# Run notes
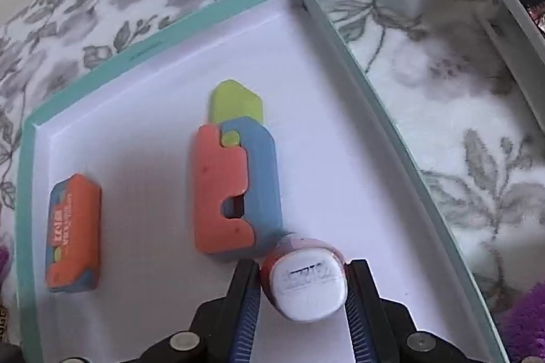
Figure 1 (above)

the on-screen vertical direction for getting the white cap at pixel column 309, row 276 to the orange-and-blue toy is up
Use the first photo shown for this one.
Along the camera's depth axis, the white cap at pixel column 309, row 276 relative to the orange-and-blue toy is closer.
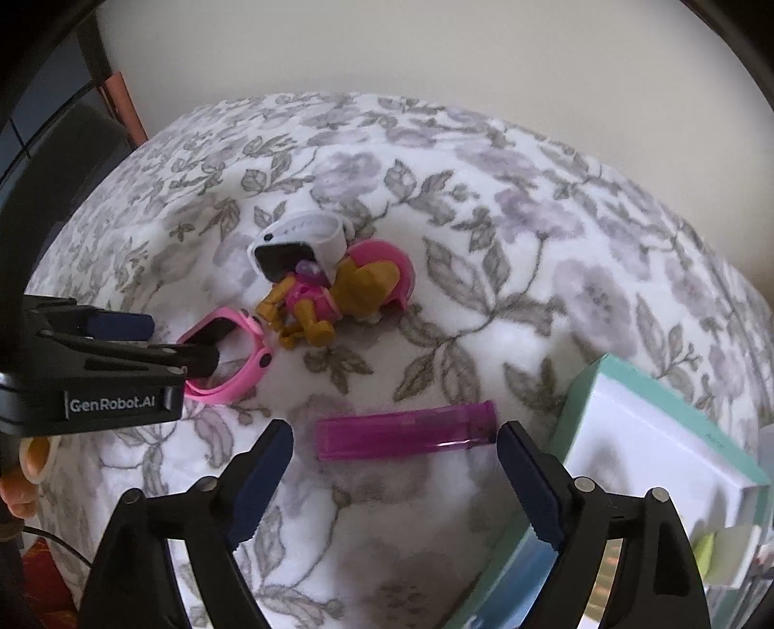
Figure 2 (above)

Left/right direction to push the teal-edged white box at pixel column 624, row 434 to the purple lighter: left.
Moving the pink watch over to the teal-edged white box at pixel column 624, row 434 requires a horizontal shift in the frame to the right.
